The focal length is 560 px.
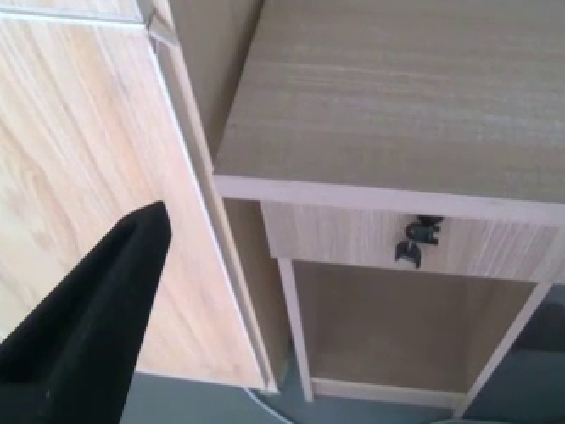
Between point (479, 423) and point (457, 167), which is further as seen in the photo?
point (479, 423)

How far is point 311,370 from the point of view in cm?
92.6

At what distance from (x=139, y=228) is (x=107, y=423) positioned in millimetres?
40

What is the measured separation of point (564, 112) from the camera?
18.38 inches

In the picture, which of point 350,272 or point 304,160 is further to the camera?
point 350,272

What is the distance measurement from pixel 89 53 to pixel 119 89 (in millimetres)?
33

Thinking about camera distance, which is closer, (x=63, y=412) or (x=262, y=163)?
(x=63, y=412)

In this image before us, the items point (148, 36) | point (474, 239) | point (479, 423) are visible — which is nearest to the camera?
point (148, 36)

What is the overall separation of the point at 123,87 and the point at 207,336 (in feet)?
1.54

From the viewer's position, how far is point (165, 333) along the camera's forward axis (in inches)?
32.72

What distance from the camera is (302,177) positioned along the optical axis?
440 millimetres

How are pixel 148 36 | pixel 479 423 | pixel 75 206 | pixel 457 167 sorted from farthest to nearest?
pixel 479 423, pixel 75 206, pixel 457 167, pixel 148 36

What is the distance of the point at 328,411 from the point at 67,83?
0.81 m

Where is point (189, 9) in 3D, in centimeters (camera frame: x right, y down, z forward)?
(-6.6, -14.6, 42.3)

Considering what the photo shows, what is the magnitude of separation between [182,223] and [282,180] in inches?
6.71

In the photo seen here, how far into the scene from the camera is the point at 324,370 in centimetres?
96.4

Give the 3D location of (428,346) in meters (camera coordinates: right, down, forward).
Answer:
(0.260, 0.240, 0.969)

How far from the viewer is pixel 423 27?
0.54 meters

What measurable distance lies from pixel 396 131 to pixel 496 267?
17.5 cm

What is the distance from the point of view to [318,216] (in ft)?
1.63

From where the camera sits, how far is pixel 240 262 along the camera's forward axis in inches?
25.05

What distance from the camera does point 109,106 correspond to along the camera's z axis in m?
0.45

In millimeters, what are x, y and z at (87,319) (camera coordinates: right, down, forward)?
(-32, 18, 97)
